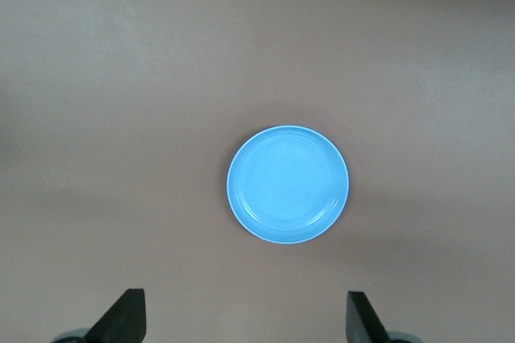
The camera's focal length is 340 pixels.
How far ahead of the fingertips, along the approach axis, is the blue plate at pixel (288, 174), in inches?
16.0 inches forward.
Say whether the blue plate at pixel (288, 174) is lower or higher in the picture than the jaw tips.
The blue plate at pixel (288, 174) is higher in the picture.
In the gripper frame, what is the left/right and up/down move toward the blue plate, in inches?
Move the gripper 1.7 inches to the right and 0.4 inches up.
